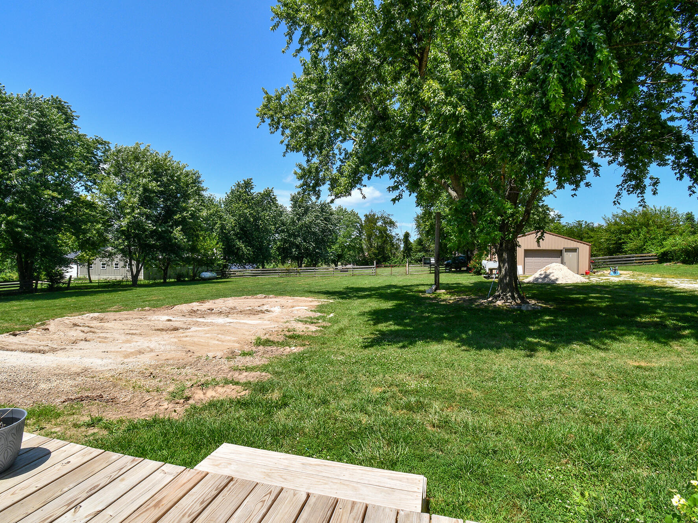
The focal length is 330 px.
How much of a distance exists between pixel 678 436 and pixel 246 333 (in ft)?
22.6

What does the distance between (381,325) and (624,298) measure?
29.7 feet

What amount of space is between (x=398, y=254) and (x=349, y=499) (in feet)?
181

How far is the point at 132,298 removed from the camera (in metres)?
14.8

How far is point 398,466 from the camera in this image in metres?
2.72

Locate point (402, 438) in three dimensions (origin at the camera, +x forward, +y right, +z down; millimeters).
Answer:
(3155, 507, 1679)

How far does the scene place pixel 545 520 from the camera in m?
2.19

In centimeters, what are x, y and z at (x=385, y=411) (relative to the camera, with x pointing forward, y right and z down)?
(371, 40, 168)

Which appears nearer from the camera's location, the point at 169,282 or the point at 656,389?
the point at 656,389

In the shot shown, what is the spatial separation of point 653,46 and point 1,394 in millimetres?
14000

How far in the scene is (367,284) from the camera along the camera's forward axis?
20.4 meters

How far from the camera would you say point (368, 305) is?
11709 mm

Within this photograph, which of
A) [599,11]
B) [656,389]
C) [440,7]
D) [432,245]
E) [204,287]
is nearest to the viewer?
[656,389]

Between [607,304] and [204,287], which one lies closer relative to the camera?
[607,304]

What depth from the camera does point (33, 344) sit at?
21.2ft

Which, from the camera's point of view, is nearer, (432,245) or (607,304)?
(607,304)

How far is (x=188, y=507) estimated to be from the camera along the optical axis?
1.71 meters

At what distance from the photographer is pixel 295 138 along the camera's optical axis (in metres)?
14.9

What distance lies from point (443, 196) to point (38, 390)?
51.4 feet

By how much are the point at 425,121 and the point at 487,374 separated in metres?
6.28

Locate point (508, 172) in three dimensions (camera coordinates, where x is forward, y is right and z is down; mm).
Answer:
(9010, 4298, -2396)

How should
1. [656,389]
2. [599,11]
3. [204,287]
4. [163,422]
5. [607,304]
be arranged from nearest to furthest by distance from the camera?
1. [163,422]
2. [656,389]
3. [599,11]
4. [607,304]
5. [204,287]

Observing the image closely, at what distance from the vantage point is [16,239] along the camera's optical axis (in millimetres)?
17263
